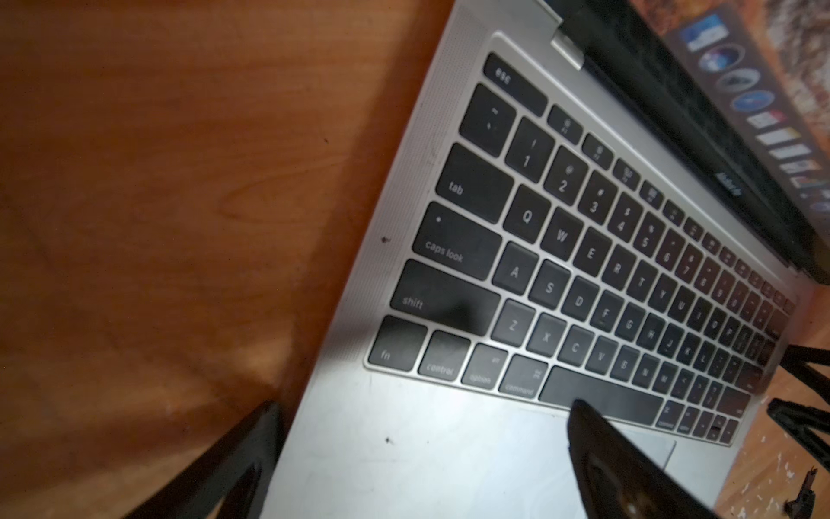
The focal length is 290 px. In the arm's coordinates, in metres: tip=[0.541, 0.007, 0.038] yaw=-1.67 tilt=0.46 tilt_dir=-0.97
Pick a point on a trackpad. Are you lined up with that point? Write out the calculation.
Trackpad: at (528, 483)
Going straight down, the gripper lands at: (410, 395)
Error right in the picture ≈ 0.058 m
Error up in the picture ≈ -0.060 m
Picture right, in the arm's axes = (cos(yaw), sin(yaw)) = (cos(-1.67), sin(-1.67)) = (-0.099, -0.995)
Picture up, in the arm's axes = (-sin(yaw), cos(yaw)) = (0.995, -0.099)
Move = error right × picture right + error up × picture up = 0.058 × (-0.099, -0.995) + (-0.060) × (0.995, -0.099) = (-0.065, -0.052) m
New position = tip + move = (0.541, 0.007) + (-0.065, -0.052) = (0.476, -0.045) m
Distance to move = √((-0.065)² + (-0.052)²) = 0.083 m
Lined up (within 0.02 m)? 0.083 ≥ 0.02, so no
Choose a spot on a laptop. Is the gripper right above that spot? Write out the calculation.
Laptop: at (592, 253)
Going straight down, the gripper lands at: (410, 395)
Error right in the picture ≈ 0.081 m
Error up in the picture ≈ 0.043 m
Picture right, in the arm's axes = (cos(yaw), sin(yaw)) = (cos(-1.67), sin(-1.67)) = (-0.099, -0.995)
Picture up, in the arm's axes = (-sin(yaw), cos(yaw)) = (0.995, -0.099)
Move = error right × picture right + error up × picture up = 0.081 × (-0.099, -0.995) + 0.043 × (0.995, -0.099) = (0.035, -0.085) m
New position = tip + move = (0.541, 0.007) + (0.035, -0.085) = (0.576, -0.078) m
Distance to move = √(0.035² + (-0.085)²) = 0.092 m
Lined up (within 0.02 m)? 0.092 ≥ 0.02, so no
